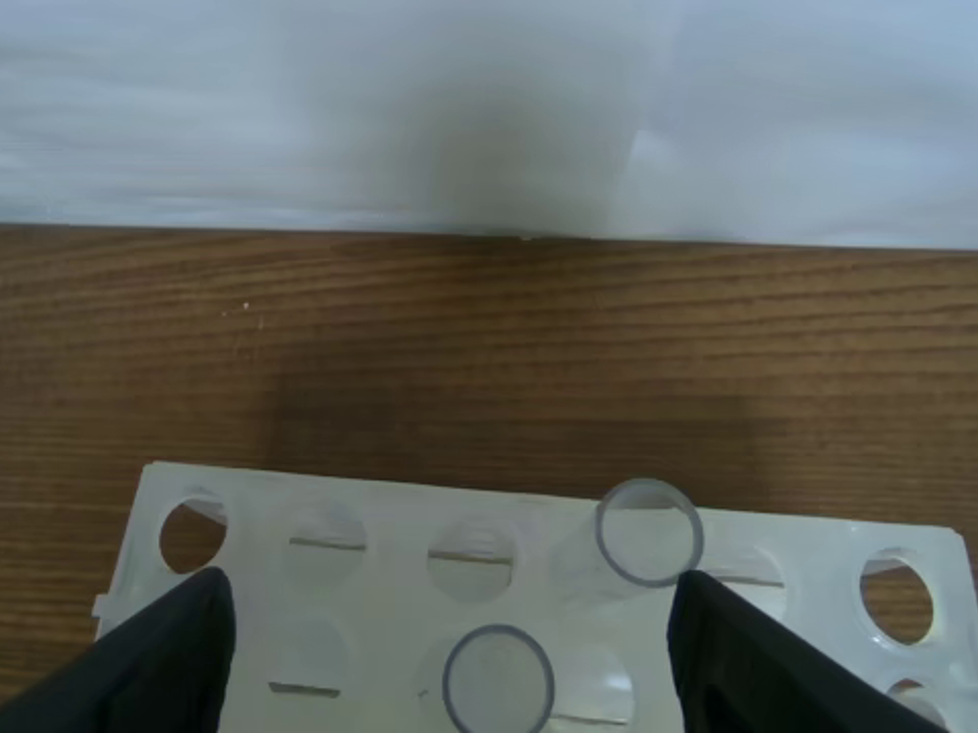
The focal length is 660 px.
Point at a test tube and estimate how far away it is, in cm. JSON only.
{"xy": [626, 556], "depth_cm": 14.0}
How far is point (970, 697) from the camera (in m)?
0.12
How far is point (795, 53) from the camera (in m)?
0.19
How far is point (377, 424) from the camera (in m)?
0.25
